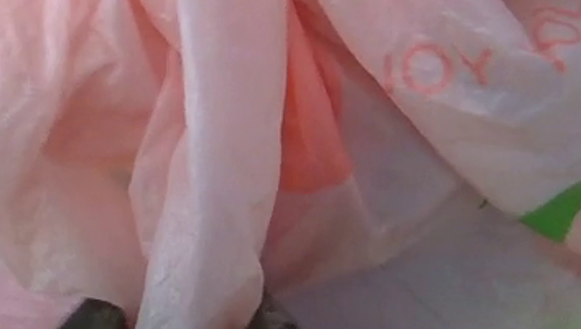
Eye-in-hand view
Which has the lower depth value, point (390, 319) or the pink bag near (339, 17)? The pink bag near (339, 17)
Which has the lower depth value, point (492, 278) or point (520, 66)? Point (520, 66)
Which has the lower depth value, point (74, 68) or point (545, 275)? Point (74, 68)
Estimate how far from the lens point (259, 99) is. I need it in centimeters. 12.2cm
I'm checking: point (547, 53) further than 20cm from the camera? Nope
